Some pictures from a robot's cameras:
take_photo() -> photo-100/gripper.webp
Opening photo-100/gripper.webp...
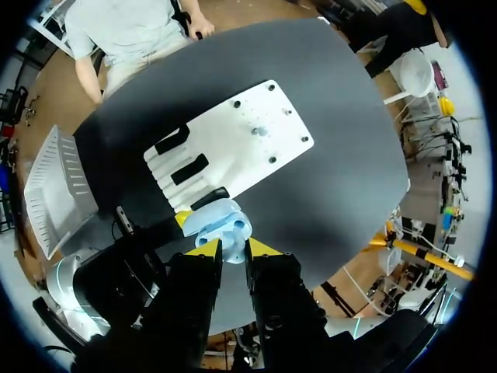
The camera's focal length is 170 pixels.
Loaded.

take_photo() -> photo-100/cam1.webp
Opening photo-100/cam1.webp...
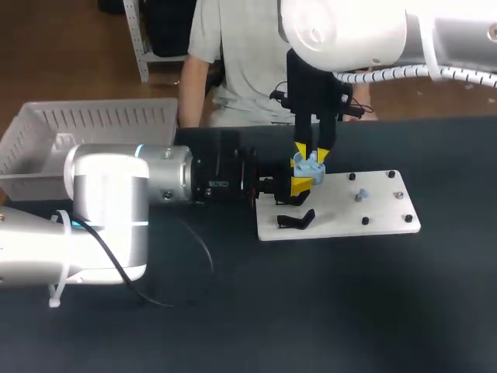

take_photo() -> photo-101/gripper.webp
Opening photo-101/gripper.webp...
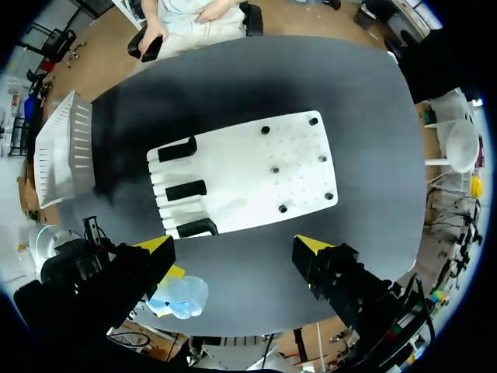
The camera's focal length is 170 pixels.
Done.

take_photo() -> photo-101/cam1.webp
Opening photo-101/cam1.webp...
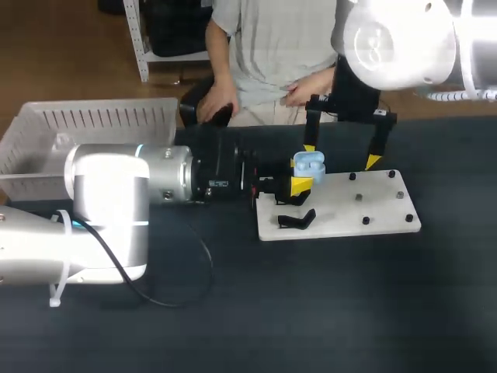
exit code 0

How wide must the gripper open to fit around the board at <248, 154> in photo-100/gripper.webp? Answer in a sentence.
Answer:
It measures about 15.9 centimeters.
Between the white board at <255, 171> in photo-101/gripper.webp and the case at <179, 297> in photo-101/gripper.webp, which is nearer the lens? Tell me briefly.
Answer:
The case.
